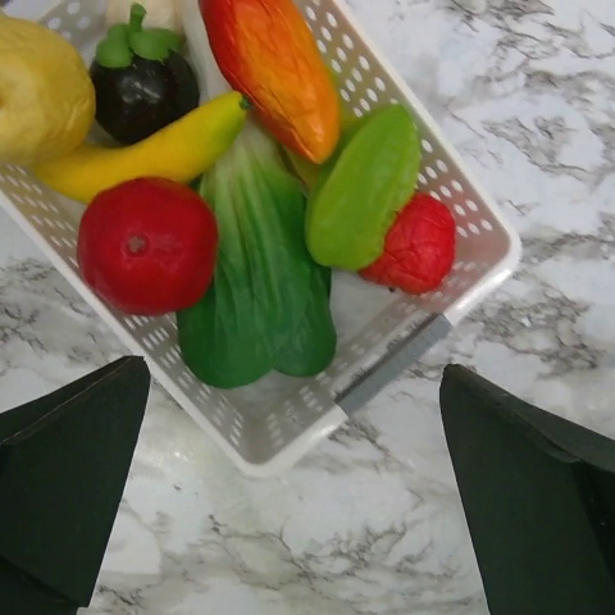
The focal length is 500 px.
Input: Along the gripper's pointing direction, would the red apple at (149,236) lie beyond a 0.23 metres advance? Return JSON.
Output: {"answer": false}
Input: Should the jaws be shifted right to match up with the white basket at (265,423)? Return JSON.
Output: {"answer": false}
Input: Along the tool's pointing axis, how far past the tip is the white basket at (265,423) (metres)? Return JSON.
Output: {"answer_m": 0.077}
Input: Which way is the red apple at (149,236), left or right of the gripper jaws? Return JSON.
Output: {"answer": "left"}
